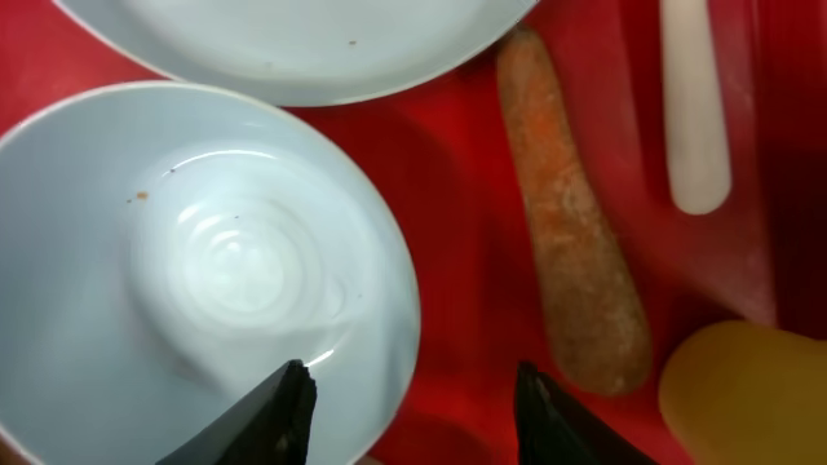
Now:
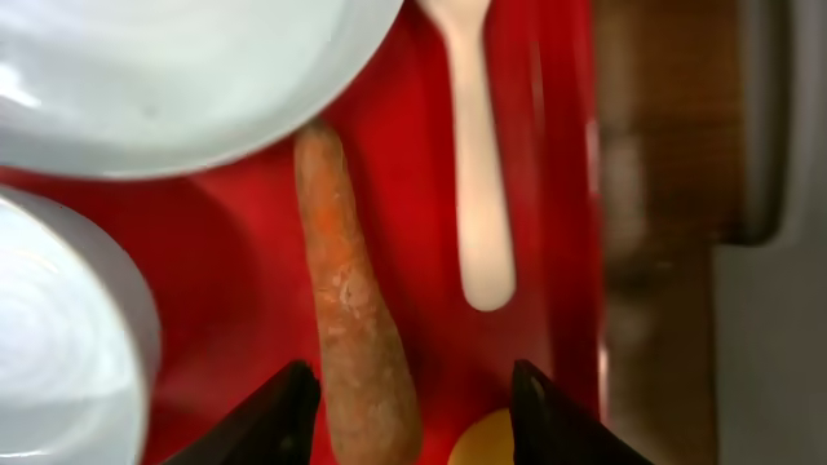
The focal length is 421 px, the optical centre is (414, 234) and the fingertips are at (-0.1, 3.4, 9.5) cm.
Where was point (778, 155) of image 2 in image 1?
out of view
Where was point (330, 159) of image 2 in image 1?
[541, 62]
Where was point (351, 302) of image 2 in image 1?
[576, 207]
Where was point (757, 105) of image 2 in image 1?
out of view
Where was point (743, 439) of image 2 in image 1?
out of view
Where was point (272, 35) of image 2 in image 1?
out of view
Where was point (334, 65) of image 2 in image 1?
out of view
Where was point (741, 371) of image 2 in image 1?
out of view
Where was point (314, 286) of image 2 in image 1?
[529, 200]
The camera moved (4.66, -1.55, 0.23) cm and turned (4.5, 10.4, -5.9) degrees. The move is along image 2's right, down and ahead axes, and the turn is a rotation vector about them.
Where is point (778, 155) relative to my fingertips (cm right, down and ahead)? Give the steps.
Same point in image 1: out of view, so can't triangulate
Estimated depth ≈ 17.6 cm
Right of the camera ≈ 15.4 cm
Down from the camera ≈ -3.3 cm
Offset = (right, down, depth) - fingertips = (15.4, -3.3, 17.6) - (-0.1, 3.4, 9.5) = (15.5, -6.7, 8.1) cm
Between the fingers? no
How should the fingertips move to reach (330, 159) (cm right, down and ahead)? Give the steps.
Same point in image 1: (541, 62)
Lens distortion: small
Corrected for the turn = (541, 62) rotated by (-4.5, -10.4, 5.9) degrees = (473, 114)
Disparity in x = 473 - 330 = 143 px
Pixels from centre = 473 - 414 = 59 px
Depth = (focal length · move right - pixels from centre · move ahead) / disparity = (421 · 4.66 - 59 · 0.23) / 143 = (1961.86 - 13.57) / 143 = 1948.29 / 143 = 13.6 cm
Right of the camera = (x - centre x) · depth / focal length = (330 - 414) · 13.6 / 421 = -2.7 cm
Down from the camera = (y - centre y) · depth / focal length = (159 - 234) · 13.6 / 421 = -2.4 cm
Offset = (right, down, depth) - fingertips = (-2.7, -2.4, 13.6) - (-0.1, 3.4, 9.5) = (-2.6, -5.8, 4.1) cm
Between the fingers? no
